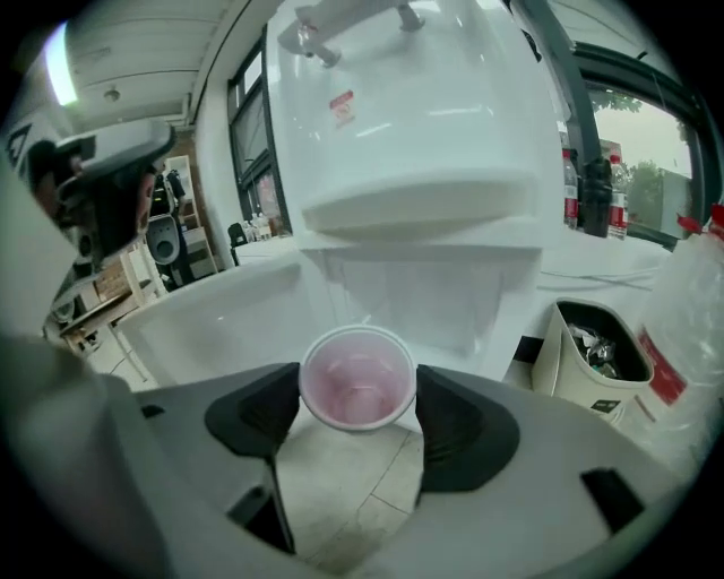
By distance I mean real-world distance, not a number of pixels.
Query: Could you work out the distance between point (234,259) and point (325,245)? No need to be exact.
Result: ~71 inches
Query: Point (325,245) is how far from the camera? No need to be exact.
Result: ~8 inches
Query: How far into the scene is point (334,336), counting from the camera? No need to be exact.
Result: ~4 inches
